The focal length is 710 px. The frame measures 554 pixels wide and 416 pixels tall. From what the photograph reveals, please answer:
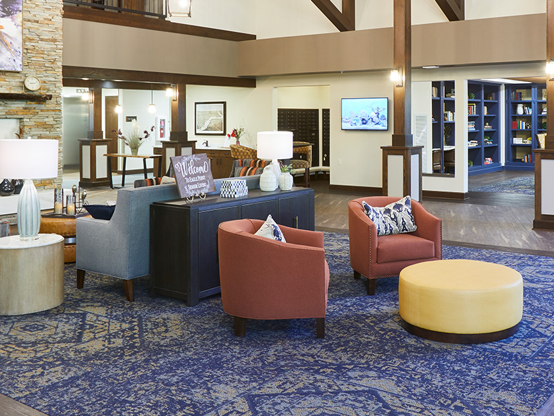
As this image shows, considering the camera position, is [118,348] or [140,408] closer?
[140,408]

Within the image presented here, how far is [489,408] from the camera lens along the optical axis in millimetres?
3094

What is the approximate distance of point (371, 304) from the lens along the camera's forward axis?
16.4 feet

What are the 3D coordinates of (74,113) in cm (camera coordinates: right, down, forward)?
(-530, -252, 1997)

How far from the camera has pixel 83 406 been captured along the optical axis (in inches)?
134

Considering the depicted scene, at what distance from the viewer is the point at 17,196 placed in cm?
1008

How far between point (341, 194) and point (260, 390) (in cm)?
981

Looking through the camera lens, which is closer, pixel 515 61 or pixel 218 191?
pixel 218 191

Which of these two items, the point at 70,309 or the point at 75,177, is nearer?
the point at 70,309

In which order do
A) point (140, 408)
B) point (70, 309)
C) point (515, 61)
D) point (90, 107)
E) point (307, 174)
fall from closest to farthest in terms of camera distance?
1. point (140, 408)
2. point (70, 309)
3. point (515, 61)
4. point (307, 174)
5. point (90, 107)

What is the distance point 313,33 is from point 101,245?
28.9ft

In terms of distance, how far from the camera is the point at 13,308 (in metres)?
5.05

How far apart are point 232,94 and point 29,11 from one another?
5.77 metres

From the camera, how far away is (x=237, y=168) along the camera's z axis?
9.44 m

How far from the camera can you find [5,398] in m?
3.55

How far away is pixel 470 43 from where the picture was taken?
10477 mm

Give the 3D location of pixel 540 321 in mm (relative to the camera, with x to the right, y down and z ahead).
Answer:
(1688, 728, 4407)

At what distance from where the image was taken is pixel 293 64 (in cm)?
1287

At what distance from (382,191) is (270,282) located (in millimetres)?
6063

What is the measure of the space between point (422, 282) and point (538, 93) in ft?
44.6

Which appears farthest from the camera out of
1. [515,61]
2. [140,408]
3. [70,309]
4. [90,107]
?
[90,107]

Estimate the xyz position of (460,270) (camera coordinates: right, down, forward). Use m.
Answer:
(1.17, 0.40, 4.45)

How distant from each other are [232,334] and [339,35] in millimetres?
8609
